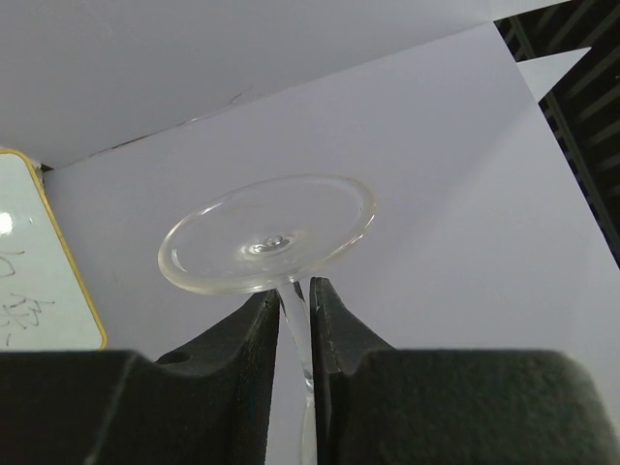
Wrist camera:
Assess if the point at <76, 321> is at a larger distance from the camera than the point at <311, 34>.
no

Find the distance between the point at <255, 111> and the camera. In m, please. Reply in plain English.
Along the camera's viewing axis, the point at <255, 111> is 0.756 m out.

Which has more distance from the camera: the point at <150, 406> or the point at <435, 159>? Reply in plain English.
In this photo, of the point at <435, 159> and the point at <150, 406>, the more distant one is the point at <435, 159>.

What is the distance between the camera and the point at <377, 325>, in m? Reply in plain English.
From the viewpoint of this photo, the point at <377, 325> is 0.657 m away.

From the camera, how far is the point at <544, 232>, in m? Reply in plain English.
The picture puts the point at <544, 232> at a depth of 0.646 m.

